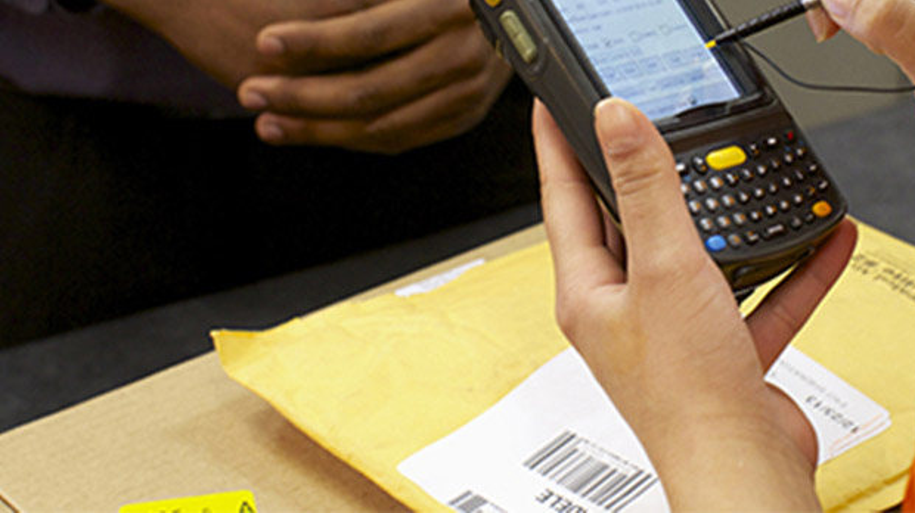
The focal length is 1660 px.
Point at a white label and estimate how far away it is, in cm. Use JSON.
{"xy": [596, 441], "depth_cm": 53.3}
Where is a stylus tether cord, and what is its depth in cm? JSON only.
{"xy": [914, 86], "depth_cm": 54.5}
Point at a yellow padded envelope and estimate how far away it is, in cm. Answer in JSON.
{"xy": [515, 330], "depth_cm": 58.9}
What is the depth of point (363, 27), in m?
0.713
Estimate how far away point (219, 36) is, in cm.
71.1
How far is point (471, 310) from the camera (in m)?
0.598
